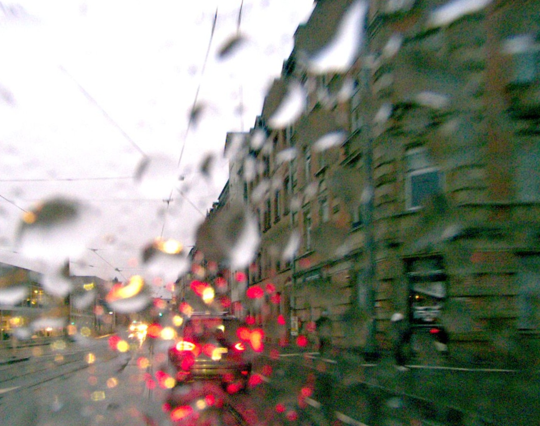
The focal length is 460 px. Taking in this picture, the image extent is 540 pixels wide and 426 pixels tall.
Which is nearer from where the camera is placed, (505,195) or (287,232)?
(505,195)

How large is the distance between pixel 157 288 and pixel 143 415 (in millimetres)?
62253

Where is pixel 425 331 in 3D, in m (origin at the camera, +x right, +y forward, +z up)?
(4.89, 16.02, -3.86)

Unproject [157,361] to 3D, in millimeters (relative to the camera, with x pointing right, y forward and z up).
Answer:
(-2298, 8922, -2950)

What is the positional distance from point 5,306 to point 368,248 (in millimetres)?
34236

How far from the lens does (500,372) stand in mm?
12848

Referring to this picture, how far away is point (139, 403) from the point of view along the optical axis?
26.5ft

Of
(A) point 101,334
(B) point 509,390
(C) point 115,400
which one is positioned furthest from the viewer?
(A) point 101,334

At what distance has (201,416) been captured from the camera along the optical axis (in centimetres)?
883

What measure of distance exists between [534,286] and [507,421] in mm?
10065

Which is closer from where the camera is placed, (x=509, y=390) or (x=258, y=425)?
(x=258, y=425)

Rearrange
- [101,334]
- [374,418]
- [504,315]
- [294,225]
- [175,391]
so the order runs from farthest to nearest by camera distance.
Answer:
[101,334], [294,225], [504,315], [175,391], [374,418]

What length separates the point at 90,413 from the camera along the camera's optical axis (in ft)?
22.7

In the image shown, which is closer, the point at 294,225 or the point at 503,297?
the point at 503,297

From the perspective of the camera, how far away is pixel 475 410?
7937 mm

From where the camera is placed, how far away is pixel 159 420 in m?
8.53

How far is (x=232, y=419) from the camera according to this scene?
8.97 meters

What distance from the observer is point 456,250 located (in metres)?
16.0

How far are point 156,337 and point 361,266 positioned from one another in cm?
1141

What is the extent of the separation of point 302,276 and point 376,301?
32.9 ft

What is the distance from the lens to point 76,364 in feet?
51.8

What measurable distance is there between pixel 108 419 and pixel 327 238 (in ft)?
56.3

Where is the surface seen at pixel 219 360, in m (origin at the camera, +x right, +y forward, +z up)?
(-1.05, 9.26, -2.97)
